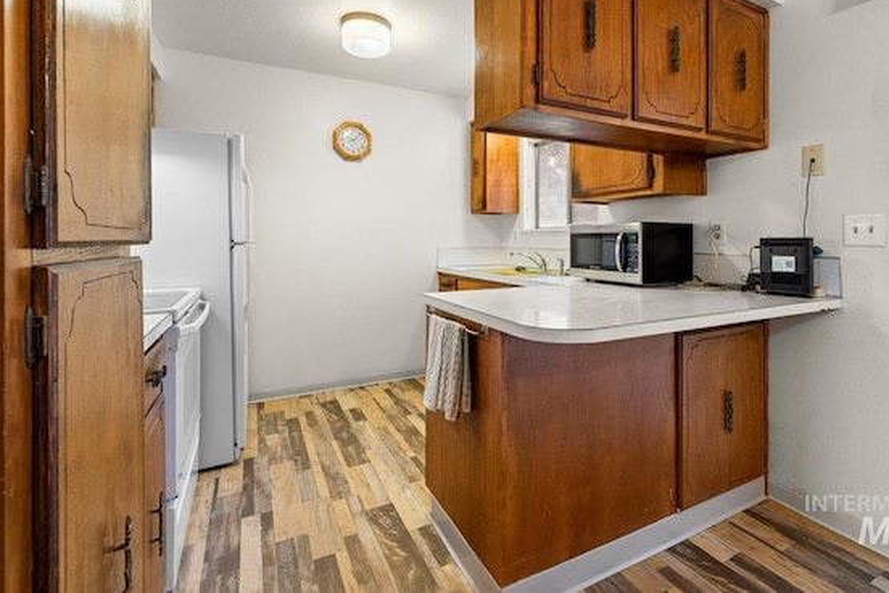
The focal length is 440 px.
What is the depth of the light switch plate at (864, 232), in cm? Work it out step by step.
Opposite edges: (843, 230), (885, 230)
Real size ~ 16.2 cm
Apparent size = 885 - 843 = 42 px
Distance from the camera = focal length * real size / apparent size = 440 * 16.2 / 42 = 169.7 cm
